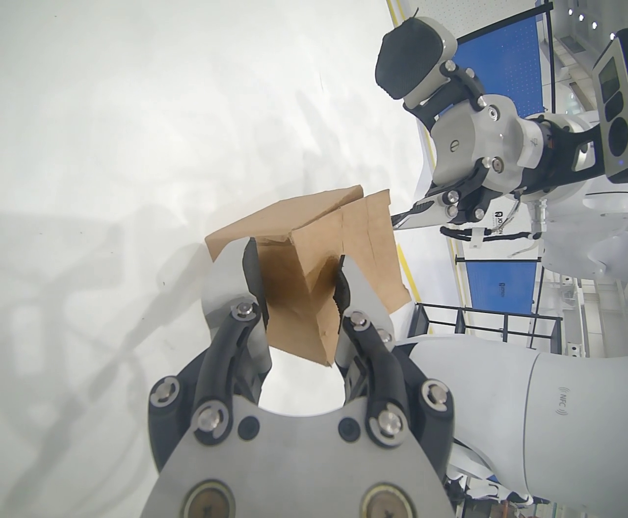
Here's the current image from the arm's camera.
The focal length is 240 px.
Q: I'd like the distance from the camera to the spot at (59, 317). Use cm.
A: Estimated at 10.1 cm.
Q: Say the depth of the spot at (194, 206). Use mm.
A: About 150 mm.
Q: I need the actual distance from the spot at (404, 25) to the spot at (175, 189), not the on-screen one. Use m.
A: They're about 0.186 m apart.
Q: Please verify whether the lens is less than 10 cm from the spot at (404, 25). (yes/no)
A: no
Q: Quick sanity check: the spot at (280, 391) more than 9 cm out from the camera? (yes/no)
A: yes
